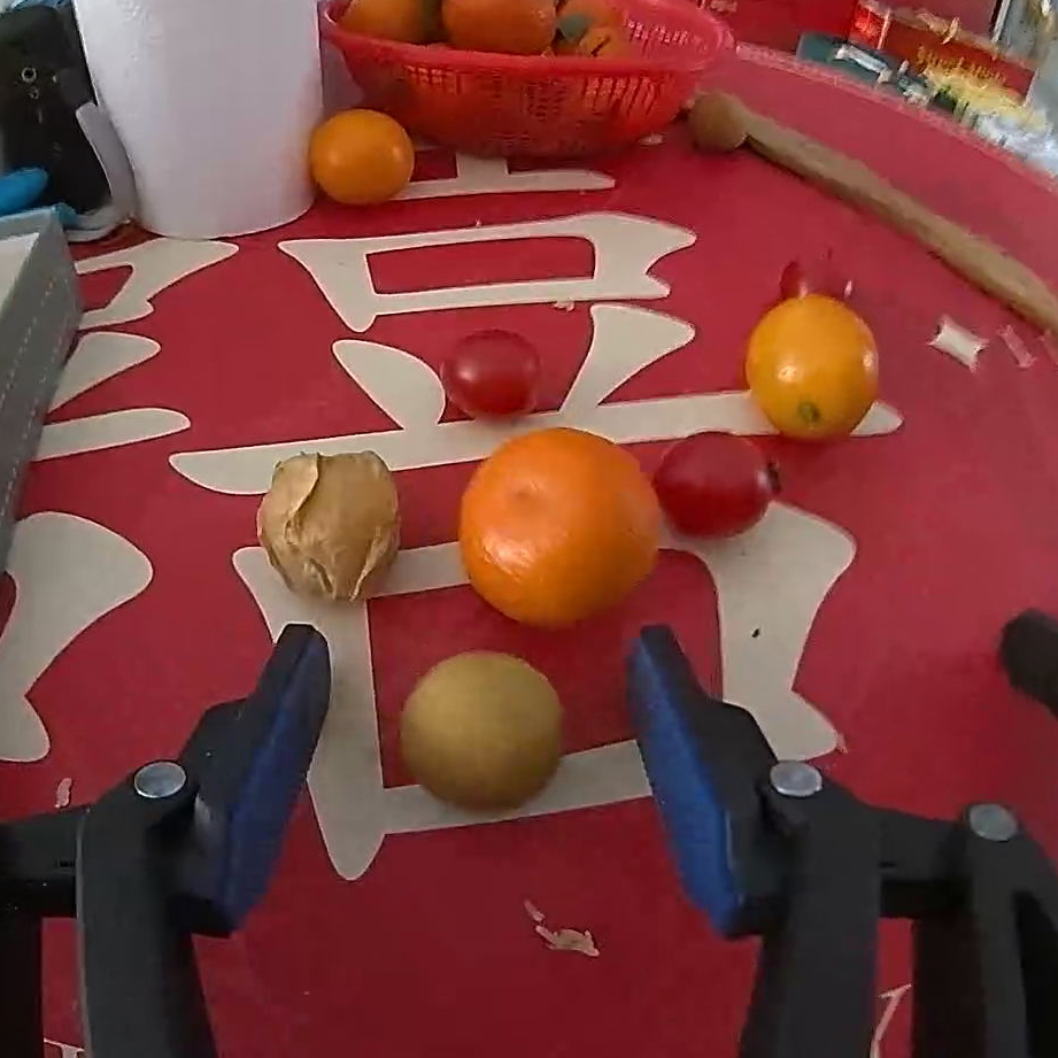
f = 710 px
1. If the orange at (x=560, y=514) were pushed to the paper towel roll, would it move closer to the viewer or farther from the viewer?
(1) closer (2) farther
(2) farther
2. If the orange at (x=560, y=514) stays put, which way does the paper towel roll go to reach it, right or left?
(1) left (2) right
(2) right
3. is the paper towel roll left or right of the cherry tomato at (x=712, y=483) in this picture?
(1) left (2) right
(1) left
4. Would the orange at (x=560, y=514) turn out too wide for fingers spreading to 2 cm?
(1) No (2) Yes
(2) Yes
